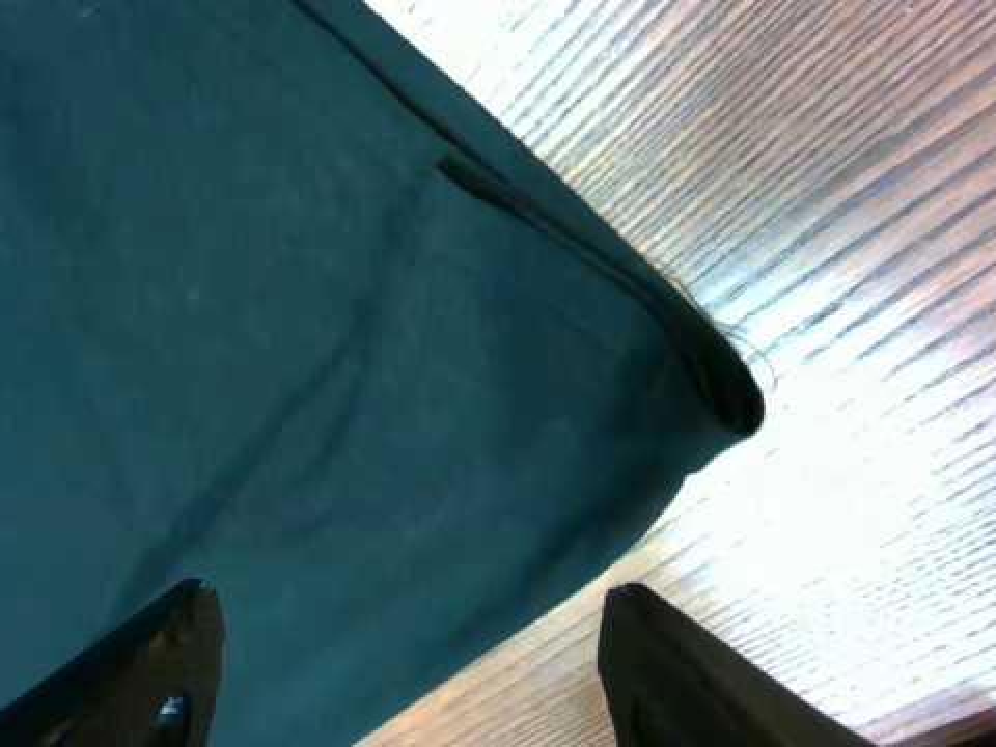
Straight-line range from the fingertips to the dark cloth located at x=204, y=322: 172mm.
